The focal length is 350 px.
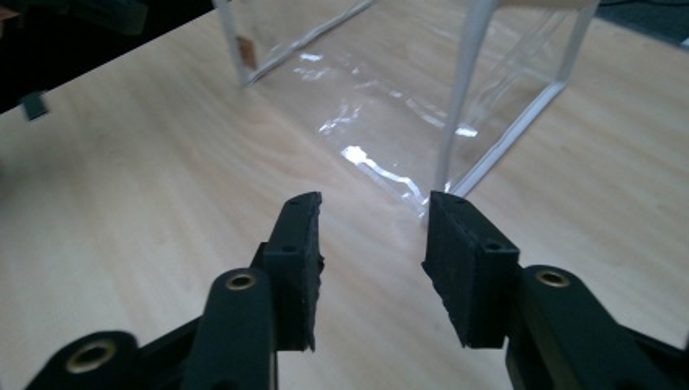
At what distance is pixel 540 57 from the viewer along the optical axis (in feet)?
1.15

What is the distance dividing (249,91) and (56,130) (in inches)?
7.69

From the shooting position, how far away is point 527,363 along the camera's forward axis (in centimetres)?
6.7

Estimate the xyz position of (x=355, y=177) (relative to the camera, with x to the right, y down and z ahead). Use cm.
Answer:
(1.0, -1.5, 28.8)

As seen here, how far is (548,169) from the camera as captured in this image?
27.8 cm

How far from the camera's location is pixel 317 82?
356 mm

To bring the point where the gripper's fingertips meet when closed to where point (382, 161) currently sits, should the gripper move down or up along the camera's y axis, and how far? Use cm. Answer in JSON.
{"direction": "up", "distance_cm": 3.7}

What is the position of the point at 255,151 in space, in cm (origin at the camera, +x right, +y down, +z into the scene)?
(-7.7, -3.9, 31.1)

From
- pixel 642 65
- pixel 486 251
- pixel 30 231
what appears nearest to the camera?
pixel 486 251

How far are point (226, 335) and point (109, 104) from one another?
0.40m

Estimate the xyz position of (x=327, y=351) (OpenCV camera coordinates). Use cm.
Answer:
(-1.0, 9.7, 21.8)

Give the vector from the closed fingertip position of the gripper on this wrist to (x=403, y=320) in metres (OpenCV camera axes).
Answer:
(0.030, 0.072, 0.112)

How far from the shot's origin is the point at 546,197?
0.26 metres

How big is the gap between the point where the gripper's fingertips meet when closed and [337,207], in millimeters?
163

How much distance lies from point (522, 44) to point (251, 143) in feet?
0.96

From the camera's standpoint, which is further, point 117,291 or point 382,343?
point 117,291

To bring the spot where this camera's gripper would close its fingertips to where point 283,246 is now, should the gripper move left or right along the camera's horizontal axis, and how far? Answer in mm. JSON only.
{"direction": "left", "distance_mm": 22}

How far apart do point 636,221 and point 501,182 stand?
3.66 inches

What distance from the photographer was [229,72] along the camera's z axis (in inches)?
14.78

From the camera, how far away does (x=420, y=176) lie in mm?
284

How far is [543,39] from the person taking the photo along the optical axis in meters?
0.36

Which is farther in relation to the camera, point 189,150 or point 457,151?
point 189,150

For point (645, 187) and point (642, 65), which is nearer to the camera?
point (645, 187)

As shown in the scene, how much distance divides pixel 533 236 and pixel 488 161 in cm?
7.0

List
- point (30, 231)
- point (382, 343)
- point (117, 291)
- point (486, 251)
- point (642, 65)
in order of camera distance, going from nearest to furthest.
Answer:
point (486, 251) → point (382, 343) → point (117, 291) → point (30, 231) → point (642, 65)

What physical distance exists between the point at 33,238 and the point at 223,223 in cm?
15.6

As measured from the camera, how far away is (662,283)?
22.4cm
